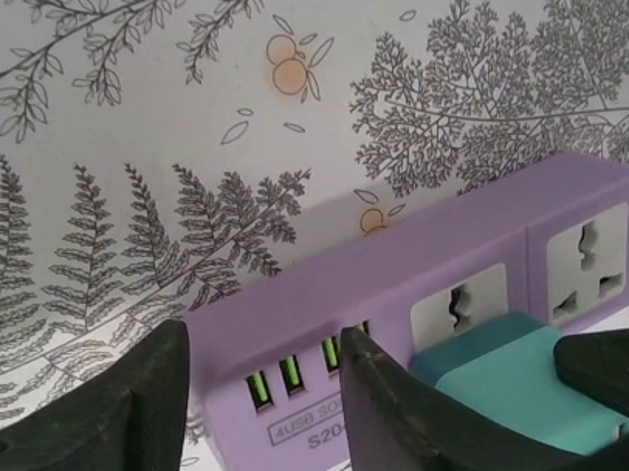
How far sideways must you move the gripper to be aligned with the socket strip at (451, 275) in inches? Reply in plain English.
Something like 2.1 inches right.

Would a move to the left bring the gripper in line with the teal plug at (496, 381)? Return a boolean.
False

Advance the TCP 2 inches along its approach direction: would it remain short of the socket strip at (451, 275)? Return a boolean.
False

